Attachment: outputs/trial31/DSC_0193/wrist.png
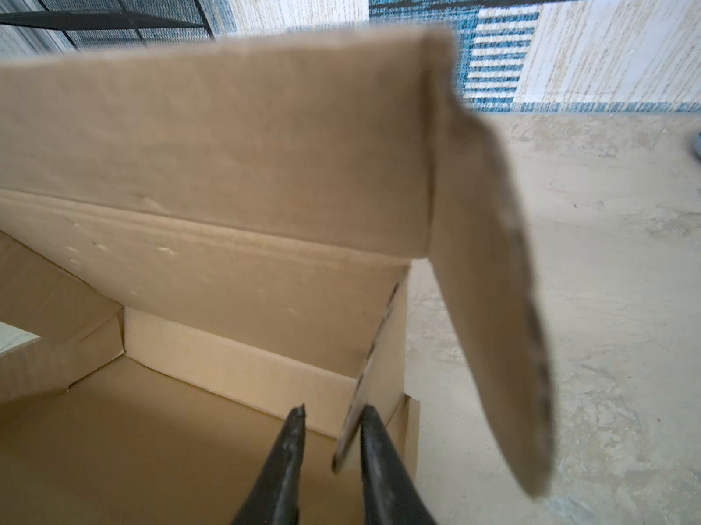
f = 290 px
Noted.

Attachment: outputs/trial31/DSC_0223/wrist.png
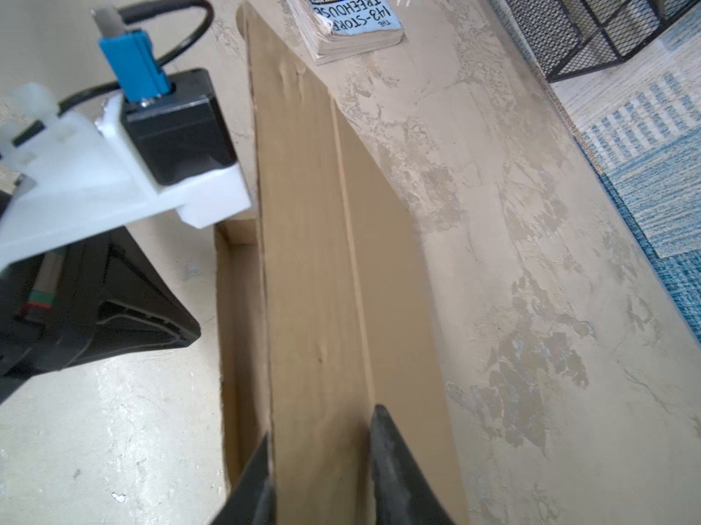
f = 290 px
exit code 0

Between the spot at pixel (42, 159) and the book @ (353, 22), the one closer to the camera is the spot at pixel (42, 159).
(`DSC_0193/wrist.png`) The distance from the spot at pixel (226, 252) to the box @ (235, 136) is 0.063 m.
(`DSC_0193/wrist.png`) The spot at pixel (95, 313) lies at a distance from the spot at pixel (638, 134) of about 0.605 m.
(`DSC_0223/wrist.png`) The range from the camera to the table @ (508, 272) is 0.354 m.
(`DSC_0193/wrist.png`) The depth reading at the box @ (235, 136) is 0.058 m.
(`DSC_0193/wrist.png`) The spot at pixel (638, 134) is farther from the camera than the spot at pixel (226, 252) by 0.262 m.
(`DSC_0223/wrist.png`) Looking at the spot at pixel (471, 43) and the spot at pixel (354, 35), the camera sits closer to the spot at pixel (354, 35).
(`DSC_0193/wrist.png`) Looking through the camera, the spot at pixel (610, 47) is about 0.383 m away.
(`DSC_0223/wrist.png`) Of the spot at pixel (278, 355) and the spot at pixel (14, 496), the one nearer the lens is the spot at pixel (278, 355).
